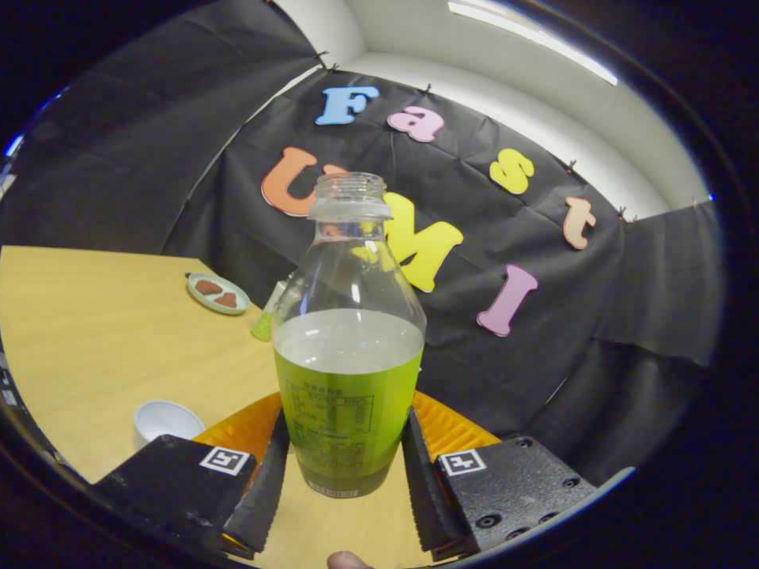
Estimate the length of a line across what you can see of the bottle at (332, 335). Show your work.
Actual size ≈ 6.3 cm
Endpoints: (273, 340), (424, 329)
Size in pixels = √((424 - 273)² + (340 - 329)²) = 151 px
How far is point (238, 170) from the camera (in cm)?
84.0
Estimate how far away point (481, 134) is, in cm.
76.4
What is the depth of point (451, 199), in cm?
79.6
